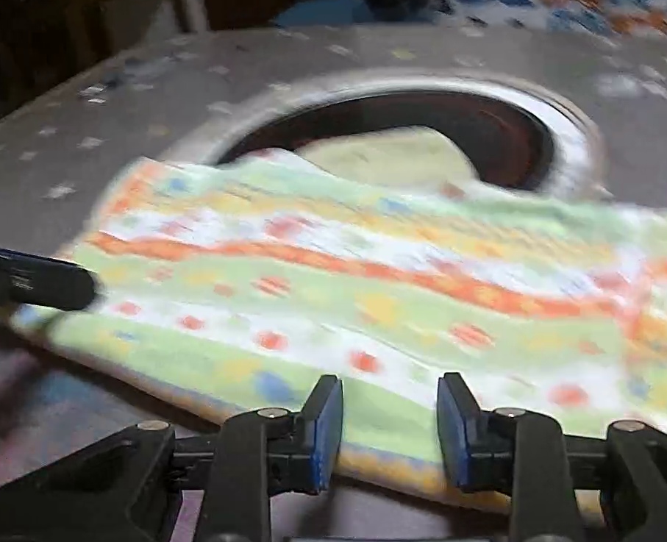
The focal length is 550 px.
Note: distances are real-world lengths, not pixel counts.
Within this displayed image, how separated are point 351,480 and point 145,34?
326.6 centimetres

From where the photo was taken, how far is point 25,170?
0.465m

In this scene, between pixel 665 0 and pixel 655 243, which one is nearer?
pixel 655 243

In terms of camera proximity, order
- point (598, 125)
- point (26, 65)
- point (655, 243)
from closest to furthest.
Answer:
point (655, 243)
point (598, 125)
point (26, 65)

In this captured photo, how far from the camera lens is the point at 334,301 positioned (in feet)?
0.664

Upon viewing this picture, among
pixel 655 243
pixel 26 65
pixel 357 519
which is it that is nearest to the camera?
pixel 357 519

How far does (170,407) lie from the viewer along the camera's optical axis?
20.4 centimetres

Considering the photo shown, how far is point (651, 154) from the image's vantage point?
295 mm

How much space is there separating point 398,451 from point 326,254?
0.098 metres

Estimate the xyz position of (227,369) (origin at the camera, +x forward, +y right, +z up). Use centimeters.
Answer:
(18.7, -3.7, -3.4)

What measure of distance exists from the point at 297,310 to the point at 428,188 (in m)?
0.127

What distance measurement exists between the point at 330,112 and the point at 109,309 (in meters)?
0.273

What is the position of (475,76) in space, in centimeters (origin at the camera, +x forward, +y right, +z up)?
(44.3, 12.1, 17.0)

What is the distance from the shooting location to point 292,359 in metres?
0.182

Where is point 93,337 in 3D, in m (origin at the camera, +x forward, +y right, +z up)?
(0.212, -0.101, -0.028)

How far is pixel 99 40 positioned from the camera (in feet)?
9.579

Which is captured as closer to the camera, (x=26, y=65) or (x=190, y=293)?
(x=190, y=293)

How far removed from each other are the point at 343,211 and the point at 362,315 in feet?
0.252

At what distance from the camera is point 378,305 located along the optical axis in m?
0.197

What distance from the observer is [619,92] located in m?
0.380

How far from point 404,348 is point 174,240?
0.449ft

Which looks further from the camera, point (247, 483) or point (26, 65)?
point (26, 65)

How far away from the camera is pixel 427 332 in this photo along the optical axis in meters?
0.189
